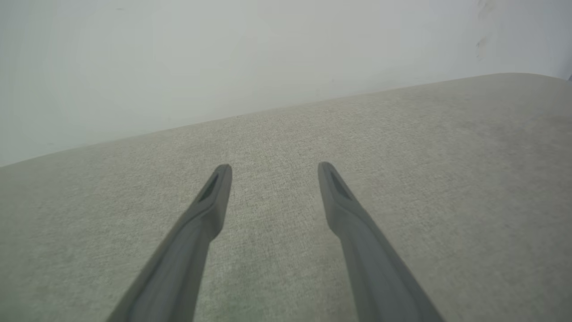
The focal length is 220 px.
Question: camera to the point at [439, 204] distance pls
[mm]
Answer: 157mm

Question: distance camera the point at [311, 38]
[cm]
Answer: 47.2cm

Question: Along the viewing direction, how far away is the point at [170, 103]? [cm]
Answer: 48.4cm

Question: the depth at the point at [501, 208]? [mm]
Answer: 150mm

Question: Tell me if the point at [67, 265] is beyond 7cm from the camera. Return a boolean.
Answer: true

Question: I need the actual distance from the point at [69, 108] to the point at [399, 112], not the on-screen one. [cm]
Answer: 63.5cm

